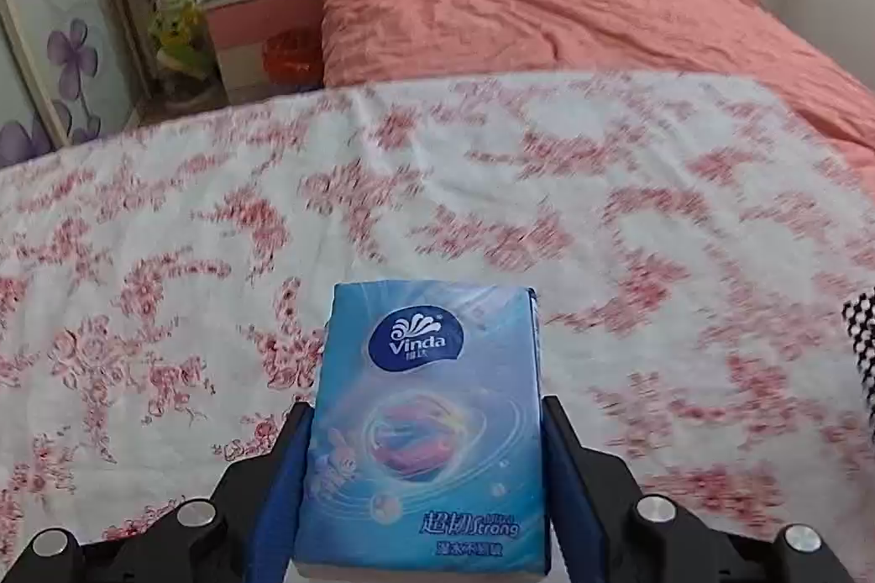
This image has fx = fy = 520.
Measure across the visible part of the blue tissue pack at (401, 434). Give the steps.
True span ≈ 4.8 cm
Edge pixels: (312, 428), (541, 444)
Apparent span = √((541 - 312)² + (444 - 428)²) = 230 px
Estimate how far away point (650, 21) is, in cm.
116.4
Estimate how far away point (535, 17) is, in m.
1.142
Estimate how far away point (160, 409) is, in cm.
17.9
